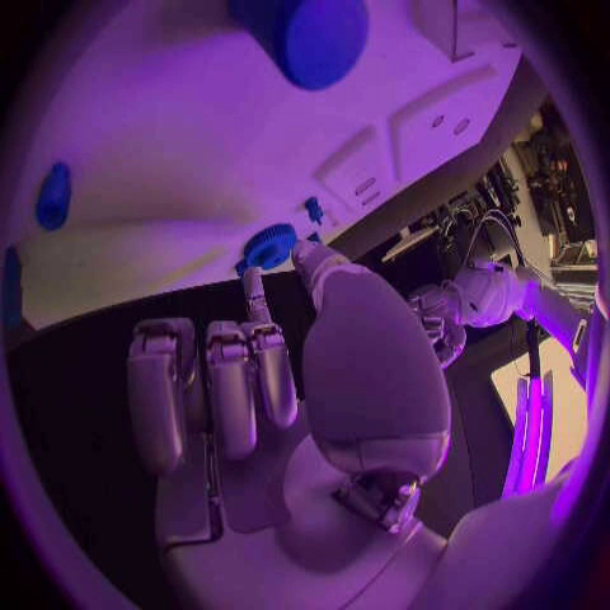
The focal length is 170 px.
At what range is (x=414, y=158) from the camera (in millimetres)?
130

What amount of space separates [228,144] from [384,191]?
190mm

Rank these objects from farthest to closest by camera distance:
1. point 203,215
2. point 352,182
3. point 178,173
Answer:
1. point 352,182
2. point 203,215
3. point 178,173

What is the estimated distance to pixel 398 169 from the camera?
0.471 feet

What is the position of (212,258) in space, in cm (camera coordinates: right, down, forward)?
(-8.4, -3.5, 15.1)

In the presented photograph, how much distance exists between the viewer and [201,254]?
0.135 meters

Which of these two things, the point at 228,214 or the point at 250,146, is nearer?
the point at 250,146

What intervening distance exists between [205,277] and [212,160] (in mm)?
132

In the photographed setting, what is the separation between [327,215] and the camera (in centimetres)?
19.0

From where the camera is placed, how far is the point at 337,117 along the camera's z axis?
0.237ft

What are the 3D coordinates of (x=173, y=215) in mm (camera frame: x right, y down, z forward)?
(-75, -42, 80)

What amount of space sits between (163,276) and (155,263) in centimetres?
2.3

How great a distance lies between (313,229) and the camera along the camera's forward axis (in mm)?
211

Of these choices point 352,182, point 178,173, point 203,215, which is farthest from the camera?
point 352,182

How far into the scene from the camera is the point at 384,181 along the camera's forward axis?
6.15 inches

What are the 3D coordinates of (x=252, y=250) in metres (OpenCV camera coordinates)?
(-0.046, -0.041, 0.160)

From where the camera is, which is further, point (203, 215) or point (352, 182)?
point (352, 182)

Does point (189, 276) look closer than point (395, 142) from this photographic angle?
No

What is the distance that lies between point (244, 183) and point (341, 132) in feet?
0.214

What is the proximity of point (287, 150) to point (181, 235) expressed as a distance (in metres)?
0.084

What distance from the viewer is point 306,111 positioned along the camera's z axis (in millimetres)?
62

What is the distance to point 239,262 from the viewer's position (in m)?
0.189
